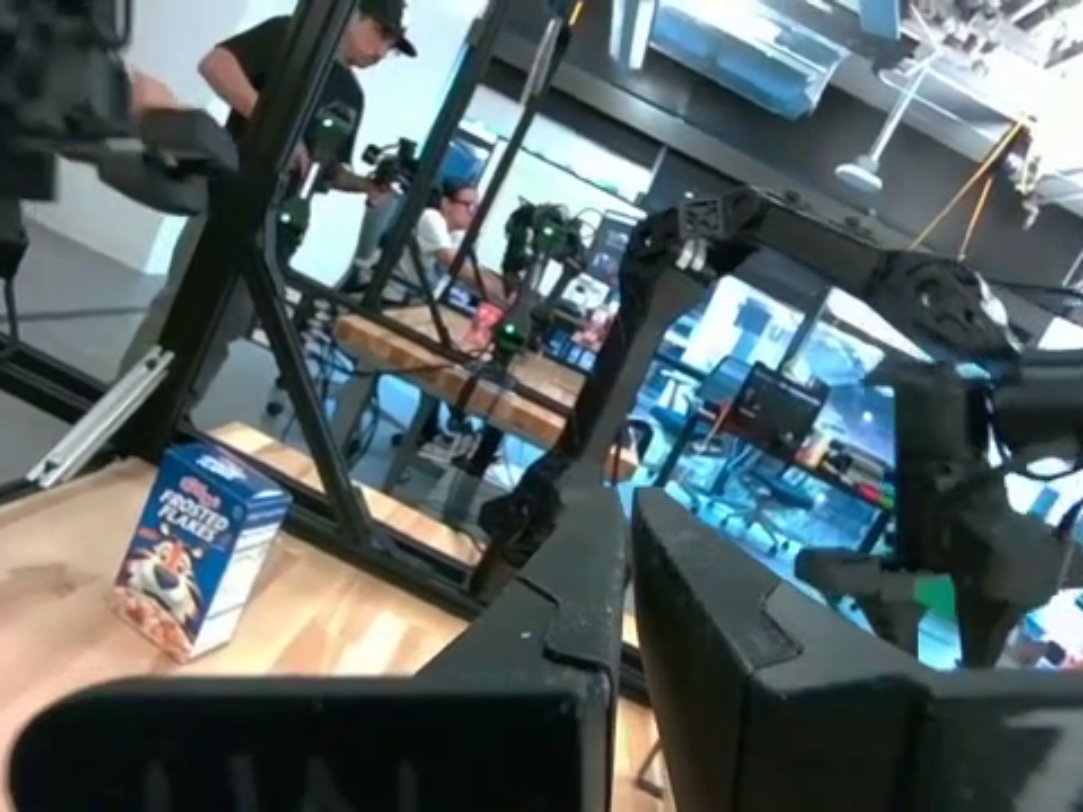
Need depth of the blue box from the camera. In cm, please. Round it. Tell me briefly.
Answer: The depth of the blue box is 46 centimetres.
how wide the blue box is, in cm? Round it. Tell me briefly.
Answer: The physical width of the blue box comes out to 8 centimetres.
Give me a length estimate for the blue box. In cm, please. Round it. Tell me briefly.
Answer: The overall length of the blue box works out to 13 centimetres.
